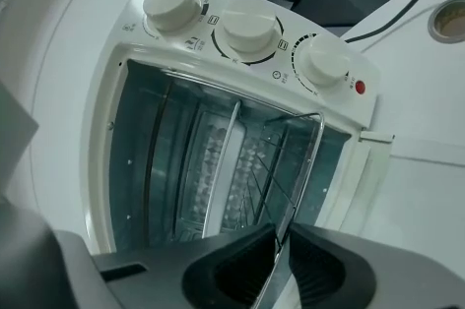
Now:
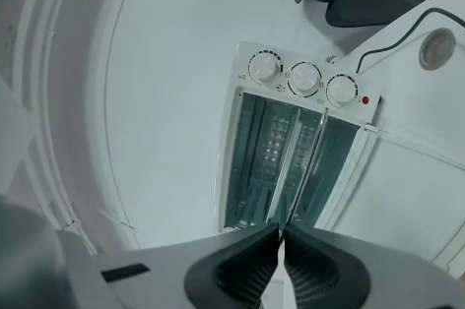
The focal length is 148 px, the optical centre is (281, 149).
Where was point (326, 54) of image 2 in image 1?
hidden
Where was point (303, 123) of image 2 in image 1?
[246, 135]
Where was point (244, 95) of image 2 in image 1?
[129, 67]
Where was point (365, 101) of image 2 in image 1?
[359, 89]
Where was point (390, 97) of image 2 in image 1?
[389, 90]
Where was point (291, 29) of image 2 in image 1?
hidden
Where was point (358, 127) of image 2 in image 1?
[347, 136]
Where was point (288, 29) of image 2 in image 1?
hidden
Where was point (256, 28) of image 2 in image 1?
hidden
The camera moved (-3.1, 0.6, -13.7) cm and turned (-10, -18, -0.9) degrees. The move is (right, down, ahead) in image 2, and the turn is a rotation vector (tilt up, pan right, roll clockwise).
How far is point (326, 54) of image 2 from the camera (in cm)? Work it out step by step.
Match in image 1: hidden, so can't triangulate
Estimated depth ~ 54.8 cm
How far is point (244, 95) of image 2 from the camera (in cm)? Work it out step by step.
Match in image 1: (129, 67)
Lens distortion: too large to triangulate
Estimated depth ~ 23.9 cm
